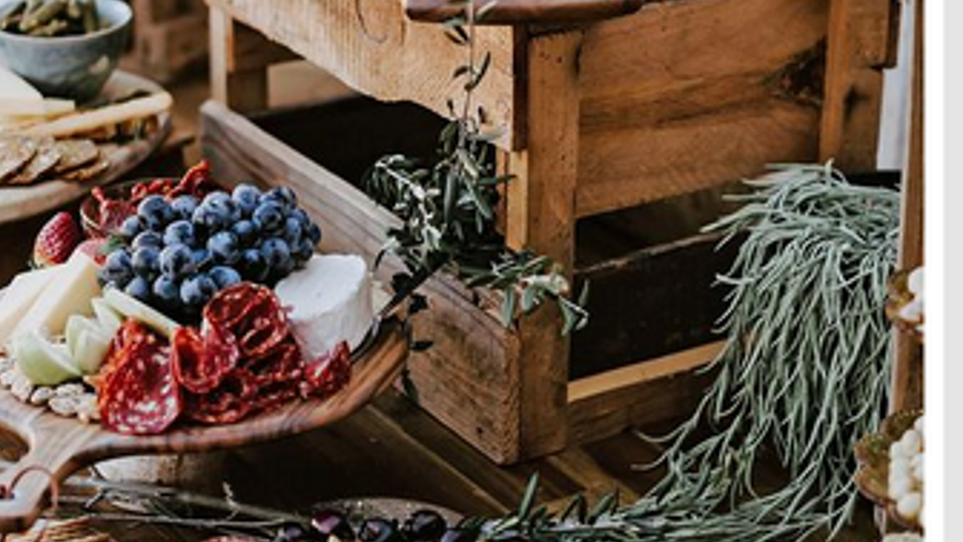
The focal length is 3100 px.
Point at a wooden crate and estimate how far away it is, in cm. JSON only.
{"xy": [563, 96], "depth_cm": 206.3}
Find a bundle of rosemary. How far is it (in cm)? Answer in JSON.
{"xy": [775, 379], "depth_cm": 208.3}
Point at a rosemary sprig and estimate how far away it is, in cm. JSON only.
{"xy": [465, 196], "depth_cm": 203.9}
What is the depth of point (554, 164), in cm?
207.4
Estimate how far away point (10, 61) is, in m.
2.370
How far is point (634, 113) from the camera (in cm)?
212.4
